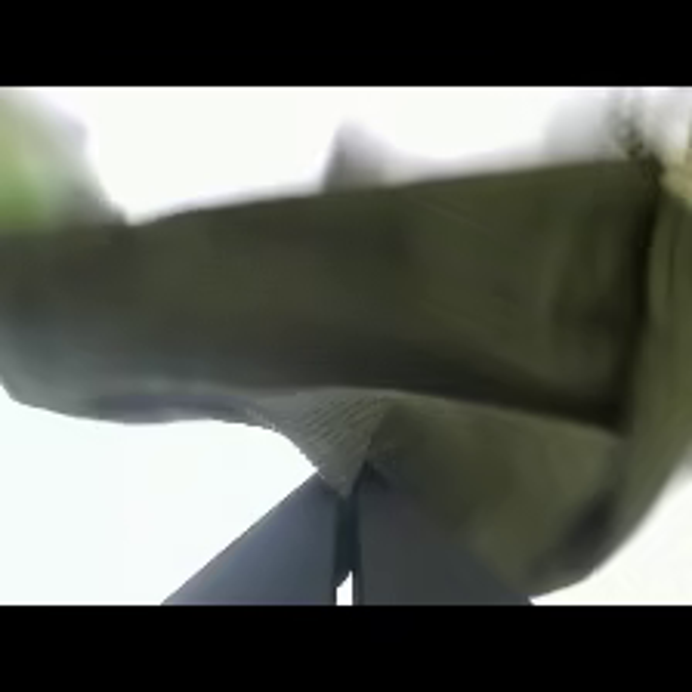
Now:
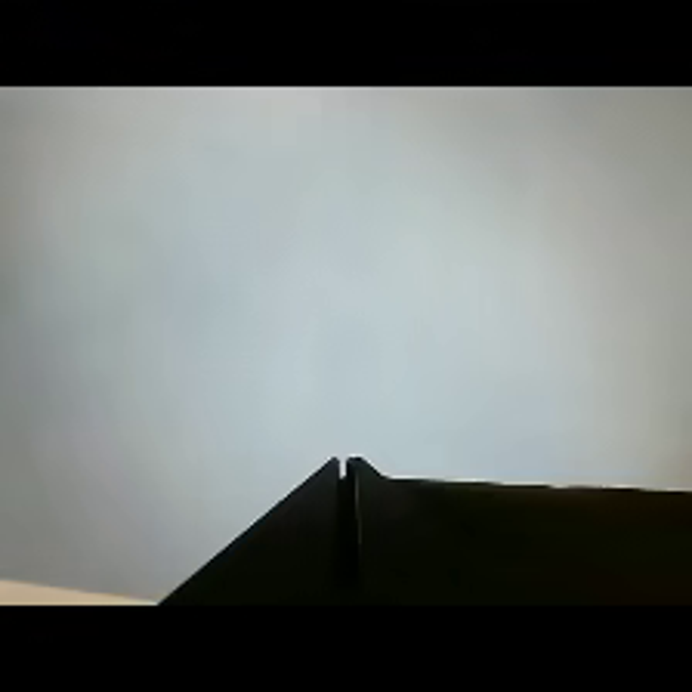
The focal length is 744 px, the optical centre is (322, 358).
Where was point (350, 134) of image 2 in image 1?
out of view
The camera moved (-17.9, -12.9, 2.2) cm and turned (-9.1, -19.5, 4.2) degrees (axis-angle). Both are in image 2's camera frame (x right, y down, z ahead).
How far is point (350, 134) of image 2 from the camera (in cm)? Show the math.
In image 1: out of view, so can't triangulate
Estimated depth ~ 28.0 cm
